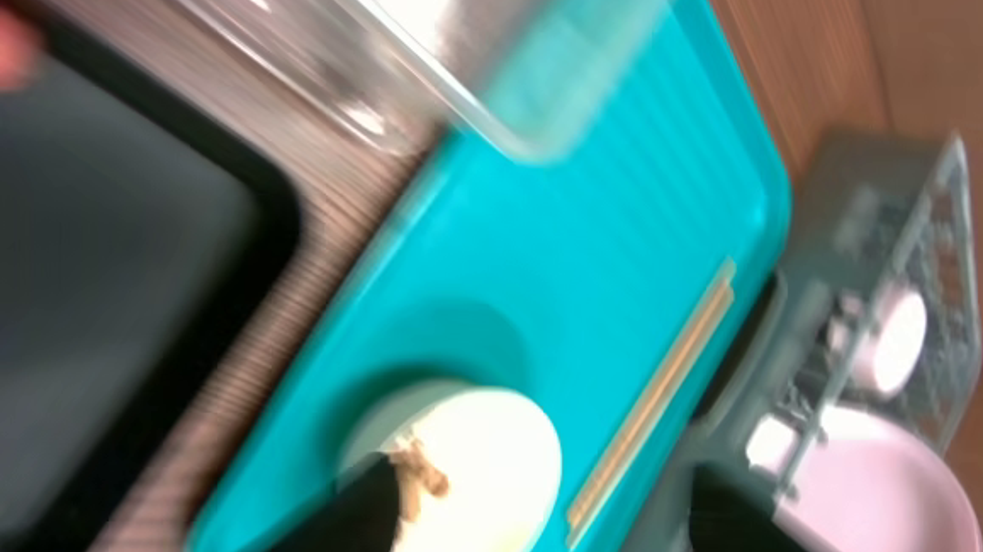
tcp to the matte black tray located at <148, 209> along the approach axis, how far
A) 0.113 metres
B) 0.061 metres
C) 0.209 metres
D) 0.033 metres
A
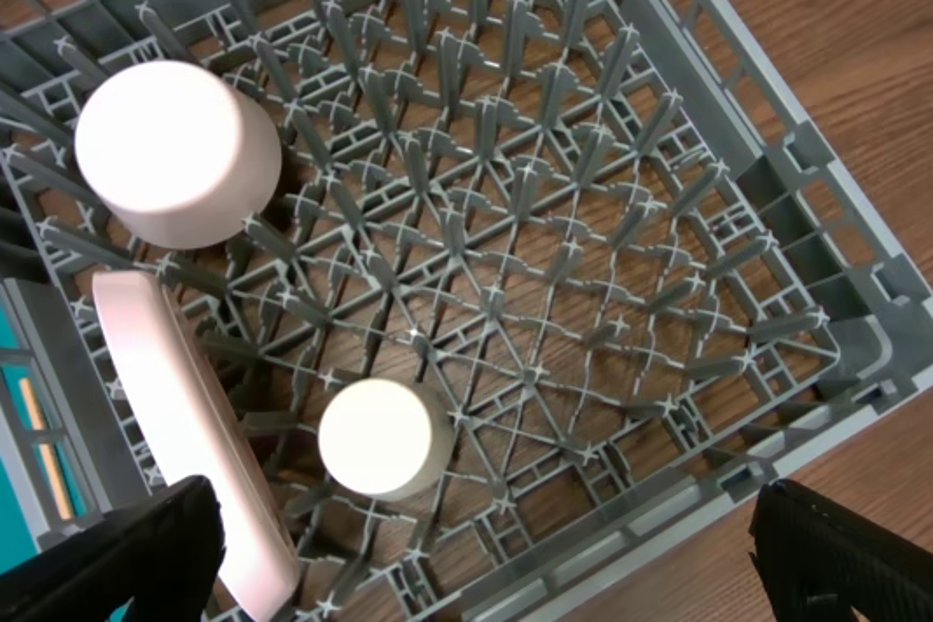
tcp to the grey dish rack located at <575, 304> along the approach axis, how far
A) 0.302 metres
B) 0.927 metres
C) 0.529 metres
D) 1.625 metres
A
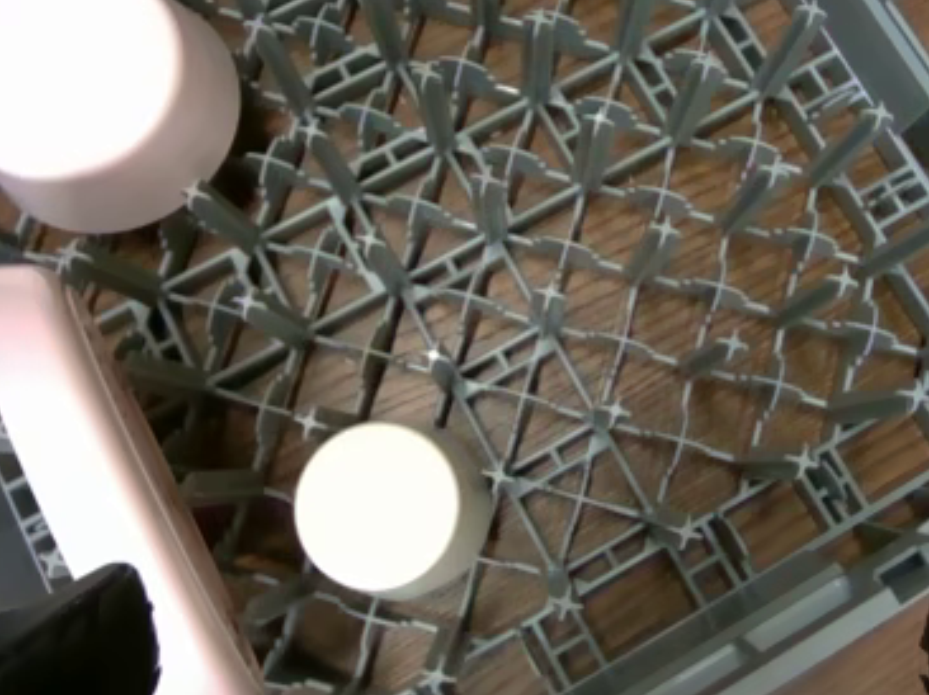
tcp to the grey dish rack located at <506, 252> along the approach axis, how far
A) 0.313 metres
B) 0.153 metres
A
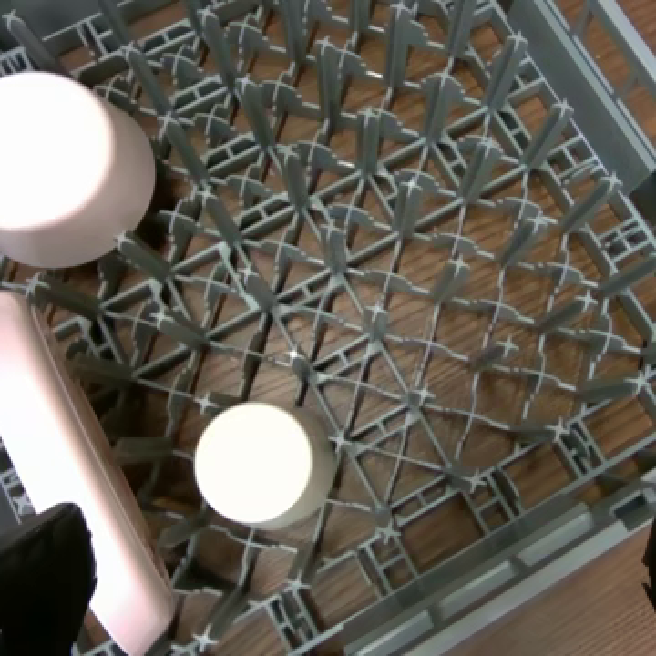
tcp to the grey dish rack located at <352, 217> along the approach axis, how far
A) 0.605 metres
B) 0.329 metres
B
